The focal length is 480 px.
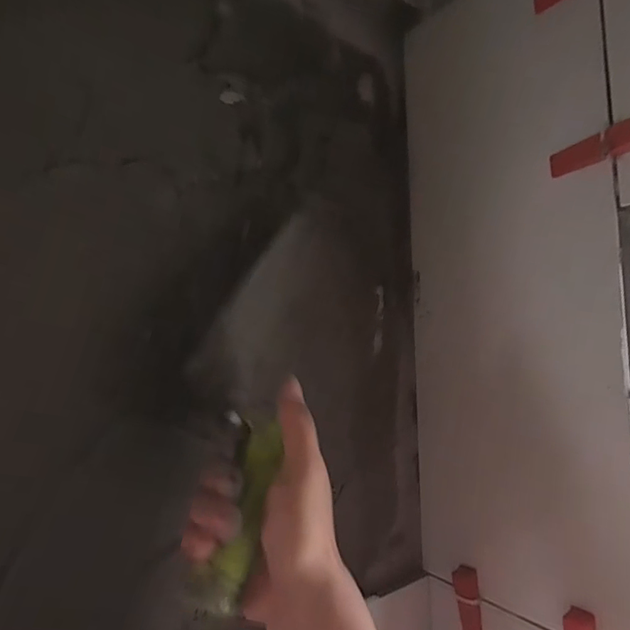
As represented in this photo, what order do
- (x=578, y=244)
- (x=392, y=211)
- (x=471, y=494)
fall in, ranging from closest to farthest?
(x=578, y=244), (x=471, y=494), (x=392, y=211)

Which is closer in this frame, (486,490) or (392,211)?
(486,490)

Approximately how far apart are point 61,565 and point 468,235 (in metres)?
0.425

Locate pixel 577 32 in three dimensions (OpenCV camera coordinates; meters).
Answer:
(0.216, -0.233, 0.370)

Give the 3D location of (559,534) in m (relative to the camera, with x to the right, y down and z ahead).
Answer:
(0.204, 0.182, 0.390)

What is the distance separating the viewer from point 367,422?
49.9 cm

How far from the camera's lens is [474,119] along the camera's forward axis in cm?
45.7

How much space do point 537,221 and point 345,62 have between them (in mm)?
270

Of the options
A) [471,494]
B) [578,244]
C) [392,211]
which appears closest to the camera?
[578,244]

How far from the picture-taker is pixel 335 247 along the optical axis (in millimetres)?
466

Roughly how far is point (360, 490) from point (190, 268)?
0.896ft

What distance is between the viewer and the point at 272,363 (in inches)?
16.55

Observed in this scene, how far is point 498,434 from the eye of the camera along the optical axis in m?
0.445

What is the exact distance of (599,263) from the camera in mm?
360

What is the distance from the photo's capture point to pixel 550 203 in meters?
0.395

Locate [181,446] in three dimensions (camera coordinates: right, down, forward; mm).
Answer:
(-105, 104, 397)

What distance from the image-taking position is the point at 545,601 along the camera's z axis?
0.399 meters

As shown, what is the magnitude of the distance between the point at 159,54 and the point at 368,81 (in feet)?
0.745

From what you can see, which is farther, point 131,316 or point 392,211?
point 392,211

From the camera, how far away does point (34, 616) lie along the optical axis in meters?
0.330

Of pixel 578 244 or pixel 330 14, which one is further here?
pixel 330 14

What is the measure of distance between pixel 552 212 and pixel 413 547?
0.365 m

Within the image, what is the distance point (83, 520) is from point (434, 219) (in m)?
0.405
